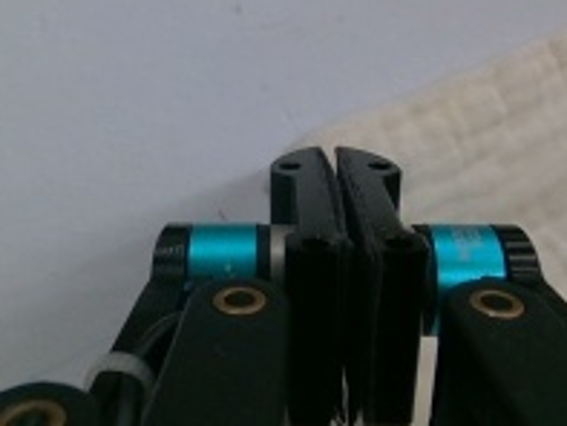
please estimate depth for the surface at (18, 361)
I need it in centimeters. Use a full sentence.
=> The camera's distance to the surface at (18, 361) comes out to 12.2cm.
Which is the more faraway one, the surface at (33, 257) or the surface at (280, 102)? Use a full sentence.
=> From the camera's viewpoint, the farther of the surface at (33, 257) and the surface at (280, 102) is the surface at (280, 102).
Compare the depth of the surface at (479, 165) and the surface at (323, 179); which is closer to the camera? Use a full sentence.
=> In the depth comparison of the surface at (479, 165) and the surface at (323, 179), the closer one is the surface at (323, 179).
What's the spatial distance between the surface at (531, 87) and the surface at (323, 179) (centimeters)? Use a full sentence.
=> The surface at (531, 87) and the surface at (323, 179) are 11.8cm apart.
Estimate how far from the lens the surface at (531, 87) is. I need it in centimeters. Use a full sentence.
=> Seen from the camera, the surface at (531, 87) lies at a depth of 19.4cm.
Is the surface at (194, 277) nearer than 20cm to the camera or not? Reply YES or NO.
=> YES
